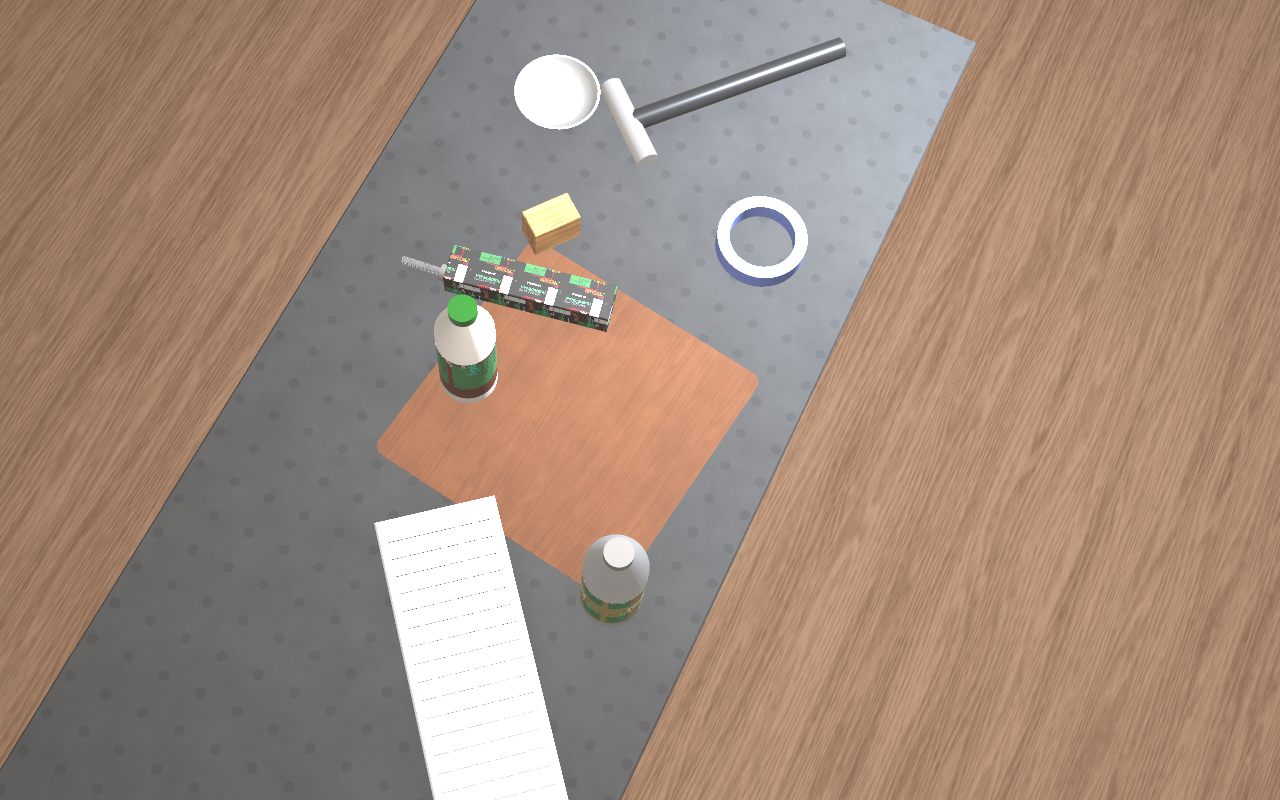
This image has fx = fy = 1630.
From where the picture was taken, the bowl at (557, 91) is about 6.3 ft away.
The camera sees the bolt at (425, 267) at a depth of 6.0 ft.
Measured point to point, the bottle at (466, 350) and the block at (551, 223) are 0.8 ft apart.
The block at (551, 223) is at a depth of 6.0 ft.
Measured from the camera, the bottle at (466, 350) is 5.4 ft away.
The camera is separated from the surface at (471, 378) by 5.6 ft.
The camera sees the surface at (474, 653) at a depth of 5.5 ft.
